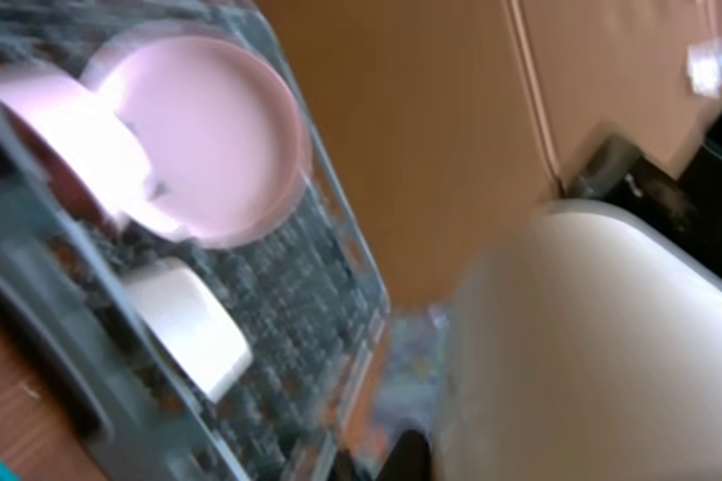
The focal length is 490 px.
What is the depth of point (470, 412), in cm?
7.6
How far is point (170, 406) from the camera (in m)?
0.372
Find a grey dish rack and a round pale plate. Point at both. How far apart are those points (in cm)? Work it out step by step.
Grey dish rack: pixel (215, 466), depth: about 39.3 cm
Round pale plate: pixel (202, 99), depth: about 44.8 cm
Offset in the image plane: about 31.9 cm
Depth offset = 44.8 - 39.3 = 5.5 cm
Straight-line distance = sqrt(offset in the image plane^2 + depth offset^2) = sqrt(31.9^2 + 5.5^2) = 32.4 cm
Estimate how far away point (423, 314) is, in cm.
106.1
